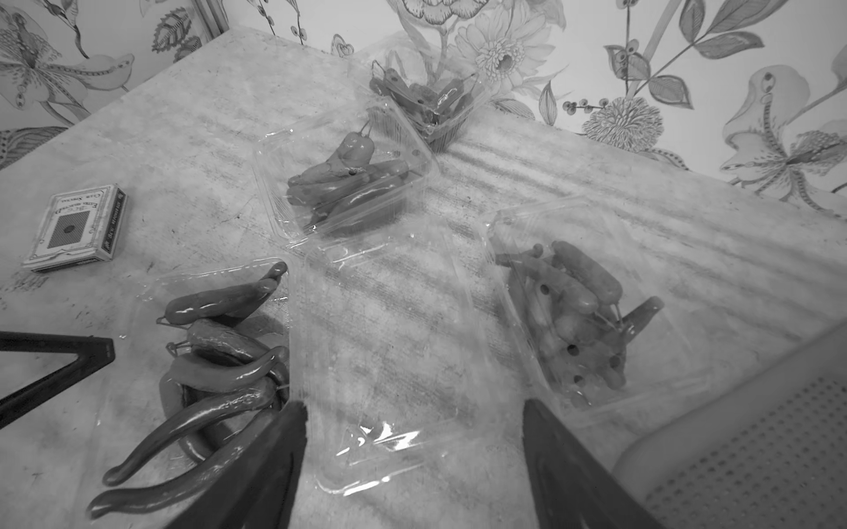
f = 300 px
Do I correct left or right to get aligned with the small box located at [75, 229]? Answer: Left.
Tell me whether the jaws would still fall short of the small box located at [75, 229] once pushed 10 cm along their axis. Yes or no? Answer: Yes.
